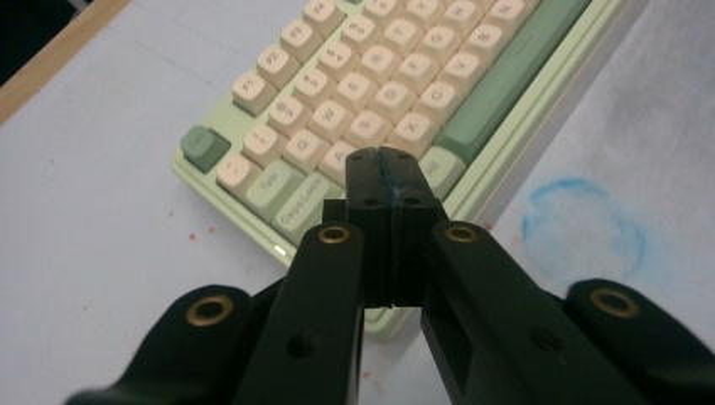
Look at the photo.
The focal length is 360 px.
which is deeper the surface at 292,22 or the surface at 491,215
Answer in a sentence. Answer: The surface at 292,22 is farther.
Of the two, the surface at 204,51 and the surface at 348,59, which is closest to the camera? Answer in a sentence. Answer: The surface at 348,59 is nearer.
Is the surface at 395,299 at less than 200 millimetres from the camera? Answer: yes
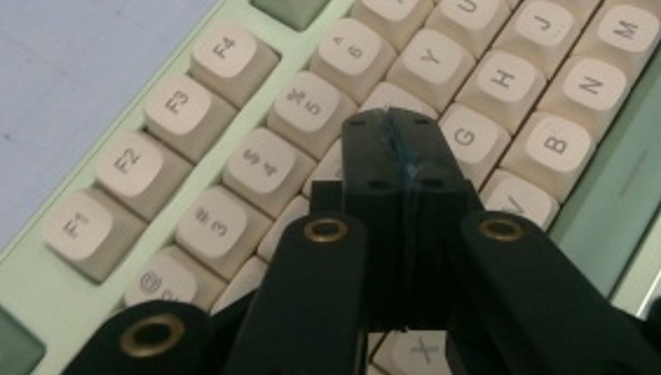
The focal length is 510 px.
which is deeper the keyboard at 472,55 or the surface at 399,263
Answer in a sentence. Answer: The keyboard at 472,55 is farther.
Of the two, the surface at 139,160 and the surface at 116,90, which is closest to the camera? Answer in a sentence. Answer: The surface at 139,160 is nearer.
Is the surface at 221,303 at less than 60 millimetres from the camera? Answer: no
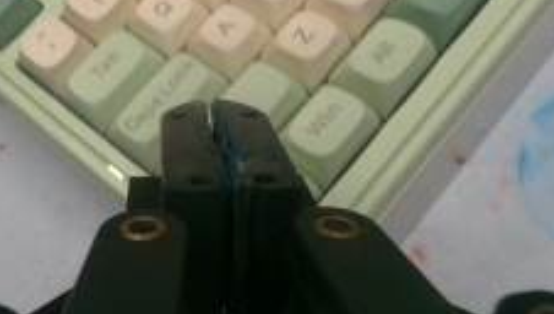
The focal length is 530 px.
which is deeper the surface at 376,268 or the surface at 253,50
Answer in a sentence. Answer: The surface at 253,50 is farther.
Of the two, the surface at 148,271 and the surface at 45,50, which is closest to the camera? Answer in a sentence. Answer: The surface at 148,271 is nearer.
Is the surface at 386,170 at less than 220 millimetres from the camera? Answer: yes
